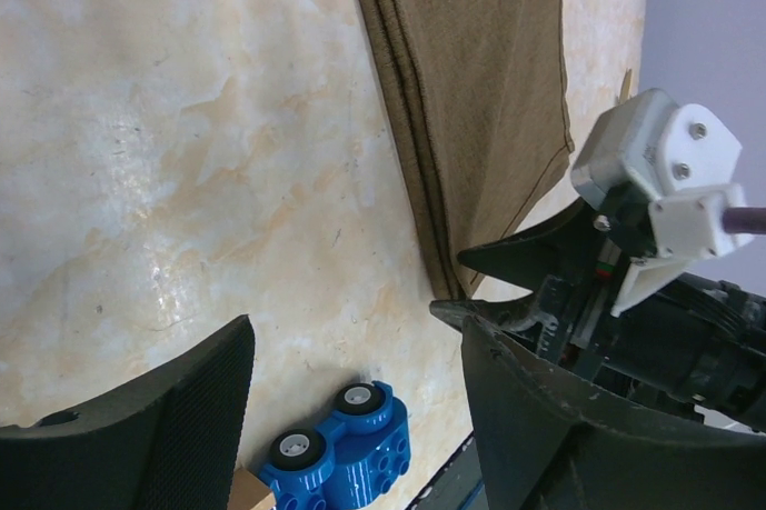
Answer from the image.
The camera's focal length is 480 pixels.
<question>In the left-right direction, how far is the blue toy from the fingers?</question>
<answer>0.012 m left or so.</answer>
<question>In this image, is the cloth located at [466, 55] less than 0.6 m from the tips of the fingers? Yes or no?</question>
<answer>yes</answer>
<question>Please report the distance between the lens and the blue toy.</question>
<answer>I'd estimate 0.242 m.</answer>
